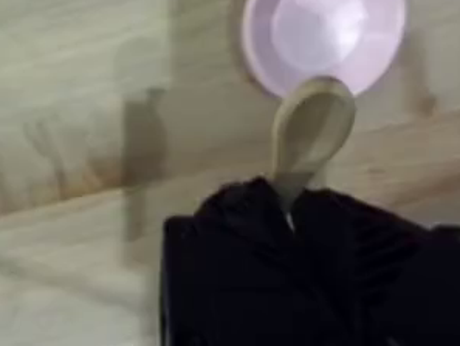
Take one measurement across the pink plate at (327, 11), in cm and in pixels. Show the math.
Actual size ≈ 7.9 cm
Edge pixels: (243, 16), (405, 16)
Apparent size = 405 - 243 = 162 px
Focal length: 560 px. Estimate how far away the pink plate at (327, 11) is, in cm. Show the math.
Distance from the camera = focal length × actual size / apparent size = 560 × 7.9 / 162 = 27.3 cm
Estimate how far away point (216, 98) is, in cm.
28.9
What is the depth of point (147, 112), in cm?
28.8
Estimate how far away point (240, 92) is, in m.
0.289
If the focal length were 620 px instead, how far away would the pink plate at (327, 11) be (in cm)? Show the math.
Distance from the camera = focal length × actual size / apparent size = 620 × 7.9 / 162 = 30.2 cm
